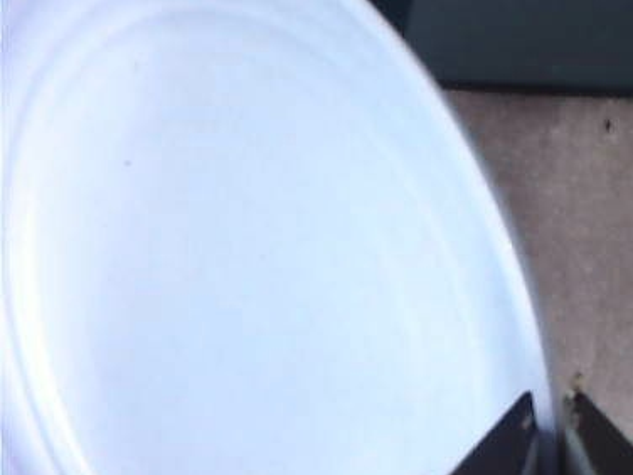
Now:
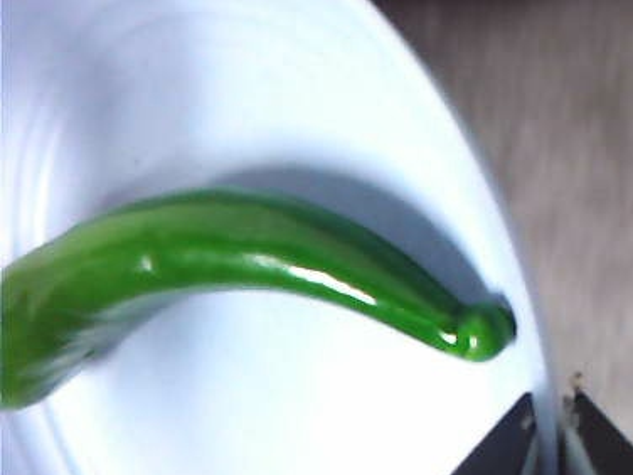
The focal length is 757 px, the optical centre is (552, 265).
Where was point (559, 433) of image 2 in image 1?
on the gripper
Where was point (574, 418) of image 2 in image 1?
on the gripper
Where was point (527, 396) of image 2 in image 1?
on the gripper
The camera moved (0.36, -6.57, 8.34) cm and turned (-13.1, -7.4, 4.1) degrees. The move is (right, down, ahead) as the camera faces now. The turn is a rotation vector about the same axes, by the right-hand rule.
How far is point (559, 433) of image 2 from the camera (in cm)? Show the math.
Match in image 1: it moves with the camera, so can't triangulate
Depth ≈ 11.6 cm
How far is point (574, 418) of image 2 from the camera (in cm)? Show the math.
Match in image 1: it moves with the camera, so can't triangulate
Depth ≈ 11.7 cm
